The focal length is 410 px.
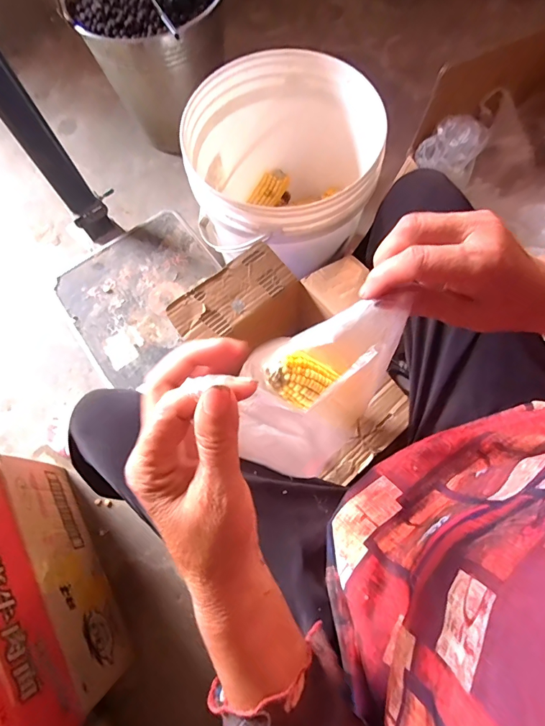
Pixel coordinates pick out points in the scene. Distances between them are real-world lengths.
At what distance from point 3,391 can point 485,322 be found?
92.9 centimetres

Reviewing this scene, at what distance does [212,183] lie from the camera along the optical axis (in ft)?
2.574

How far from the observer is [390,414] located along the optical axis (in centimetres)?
52.1

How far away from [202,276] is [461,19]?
1073 millimetres

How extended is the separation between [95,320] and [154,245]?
7.85 inches

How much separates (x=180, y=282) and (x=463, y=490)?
2.135 ft

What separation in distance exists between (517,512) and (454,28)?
1.425 m

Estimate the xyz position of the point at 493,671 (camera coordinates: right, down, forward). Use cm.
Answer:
(9.8, 13.7, 18.1)

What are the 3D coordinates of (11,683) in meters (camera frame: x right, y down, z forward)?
(-0.282, 0.346, 0.439)

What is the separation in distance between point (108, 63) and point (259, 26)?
0.700 metres

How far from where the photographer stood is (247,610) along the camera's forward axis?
222mm

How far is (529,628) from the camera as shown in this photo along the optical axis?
17.0 centimetres

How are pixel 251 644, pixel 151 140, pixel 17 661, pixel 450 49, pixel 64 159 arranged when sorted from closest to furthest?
pixel 251 644 < pixel 17 661 < pixel 64 159 < pixel 151 140 < pixel 450 49

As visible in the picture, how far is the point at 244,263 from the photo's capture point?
0.566m

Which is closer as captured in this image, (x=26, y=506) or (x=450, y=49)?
(x=26, y=506)

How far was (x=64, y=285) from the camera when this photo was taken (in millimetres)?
832

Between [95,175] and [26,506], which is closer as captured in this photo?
[26,506]

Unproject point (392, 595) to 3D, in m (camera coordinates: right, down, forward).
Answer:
(0.094, 0.182, 0.320)

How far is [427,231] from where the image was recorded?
23.4cm

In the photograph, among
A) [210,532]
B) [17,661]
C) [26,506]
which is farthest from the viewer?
[26,506]

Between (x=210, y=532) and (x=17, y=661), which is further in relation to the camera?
(x=17, y=661)

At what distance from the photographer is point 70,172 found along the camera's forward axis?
0.781 metres

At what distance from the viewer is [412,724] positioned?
226mm
